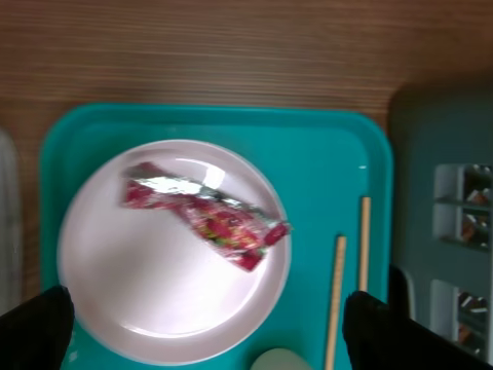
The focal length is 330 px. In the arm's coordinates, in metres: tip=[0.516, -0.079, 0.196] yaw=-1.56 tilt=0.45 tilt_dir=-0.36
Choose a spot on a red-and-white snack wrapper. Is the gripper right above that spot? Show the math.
Red-and-white snack wrapper: at (230, 222)
Where the gripper would land: (169, 216)
Offset right in the image ≈ 0.045 m
Offset up in the image ≈ 0.000 m
Image right, in the arm's axes = (cos(yaw), sin(yaw)) = (cos(-1.56), sin(-1.56)) = (0.011, -1.000)
Image up, in the arm's axes = (-sin(yaw), cos(yaw)) = (1.000, 0.011)
Move = offset right * image right + offset up * image up = 0.045 * (0.011, -1.000) + 0.000 * (1.000, 0.011) = (0.000, -0.045) m
Goal = tip + move = (0.516, -0.079) + (0.000, -0.045) = (0.516, -0.124) m
Length of the move = sqrt(0.000^2 + (-0.045)^2) = 0.045 m
Lined up (within 0.02 m)? 0.045 >= 0.02, so no
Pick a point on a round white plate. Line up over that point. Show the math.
Round white plate: at (171, 304)
Where the gripper would land: (169, 216)
Offset right in the image ≈ 0.002 m
Offset up in the image ≈ -0.079 m
Image right, in the arm's axes = (cos(yaw), sin(yaw)) = (cos(-1.56), sin(-1.56)) = (0.011, -1.000)
Image up, in the arm's axes = (-sin(yaw), cos(yaw)) = (1.000, 0.011)
Move = offset right * image right + offset up * image up = 0.002 * (0.011, -1.000) + (-0.079) * (1.000, 0.011) = (-0.079, -0.003) m
Goal = tip + move = (0.516, -0.079) + (-0.079, -0.003) = (0.437, -0.082) m
Length of the move = sqrt((-0.079)^2 + (-0.003)^2) = 0.079 m
Lined up to begin with (within 0.02 m)? 0.079 >= 0.02, so no
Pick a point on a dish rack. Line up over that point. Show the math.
Dish rack: at (462, 124)
Where the gripper would land: (169, 216)
Offset right in the image ≈ 0.215 m
Offset up in the image ≈ 0.076 m
Image right, in the arm's axes = (cos(yaw), sin(yaw)) = (cos(-1.56), sin(-1.56)) = (0.011, -1.000)
Image up, in the arm's axes = (-sin(yaw), cos(yaw)) = (1.000, 0.011)
Move = offset right * image right + offset up * image up = 0.215 * (0.011, -1.000) + 0.076 * (1.000, 0.011) = (0.078, -0.214) m
Goal = tip + move = (0.516, -0.079) + (0.078, -0.214) = (0.594, -0.293) m
Length of the move = sqrt(0.078^2 + (-0.214)^2) = 0.228 m
Lined up to begin with (within 0.02 m)? 0.228 >= 0.02, so no
